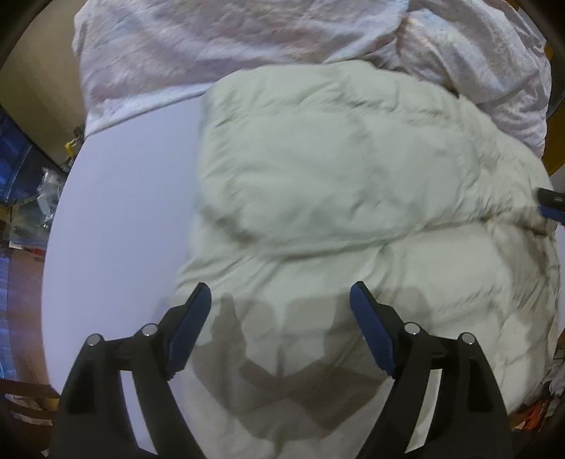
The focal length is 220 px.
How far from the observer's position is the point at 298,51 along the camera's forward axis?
8.72 inches

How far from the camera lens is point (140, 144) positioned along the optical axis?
0.794 feet

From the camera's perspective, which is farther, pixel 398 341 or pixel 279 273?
pixel 279 273

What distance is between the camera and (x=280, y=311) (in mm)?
127

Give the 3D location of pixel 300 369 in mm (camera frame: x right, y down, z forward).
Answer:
(11, 84, 112)

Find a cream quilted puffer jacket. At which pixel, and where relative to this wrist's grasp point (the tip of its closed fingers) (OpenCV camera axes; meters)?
[335,198], offset (0.034, -0.055, 0.000)

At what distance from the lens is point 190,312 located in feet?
0.279

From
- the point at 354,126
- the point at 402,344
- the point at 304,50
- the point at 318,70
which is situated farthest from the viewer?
the point at 304,50

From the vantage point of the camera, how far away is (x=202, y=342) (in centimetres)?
12.7

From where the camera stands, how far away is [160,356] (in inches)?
2.35

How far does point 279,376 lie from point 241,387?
0.092 ft

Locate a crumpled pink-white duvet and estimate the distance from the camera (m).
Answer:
[247,46], 0.214 m

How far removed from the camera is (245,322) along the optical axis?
12.8 centimetres

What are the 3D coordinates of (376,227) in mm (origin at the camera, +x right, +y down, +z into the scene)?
(61, -2, 131)

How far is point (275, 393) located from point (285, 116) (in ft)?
0.621

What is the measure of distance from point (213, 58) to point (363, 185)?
0.278m

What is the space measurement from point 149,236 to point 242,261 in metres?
0.126

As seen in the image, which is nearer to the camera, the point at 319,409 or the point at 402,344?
the point at 402,344

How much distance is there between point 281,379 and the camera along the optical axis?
0.366 ft
